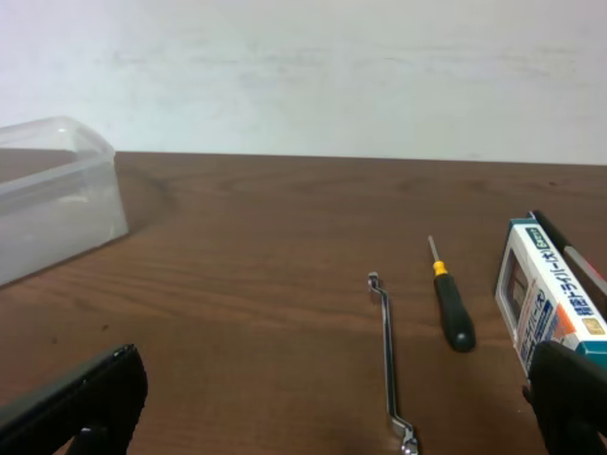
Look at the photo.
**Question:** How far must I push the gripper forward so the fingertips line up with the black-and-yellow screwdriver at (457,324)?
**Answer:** 17.4 cm in the pointing direction.

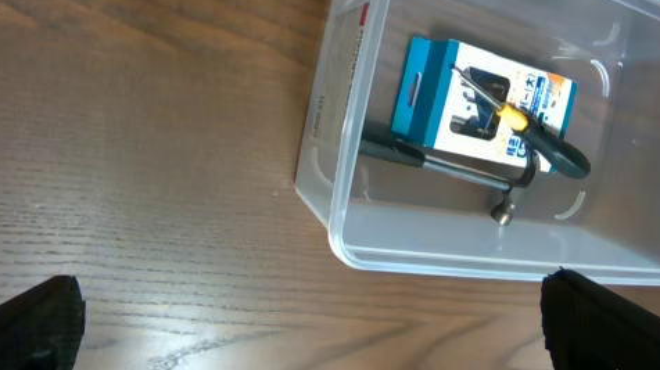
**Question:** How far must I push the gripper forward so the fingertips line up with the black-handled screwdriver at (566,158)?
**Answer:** 22.7 cm in the pointing direction.

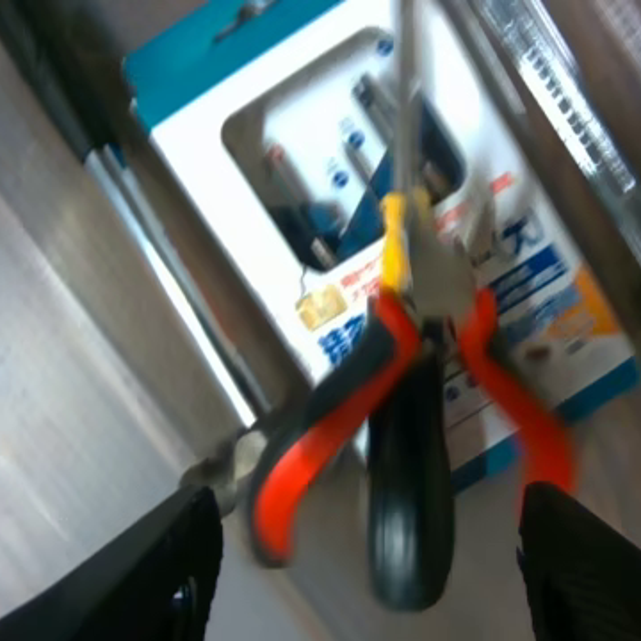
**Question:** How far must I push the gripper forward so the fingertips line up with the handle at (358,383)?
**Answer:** 3.3 cm in the pointing direction.

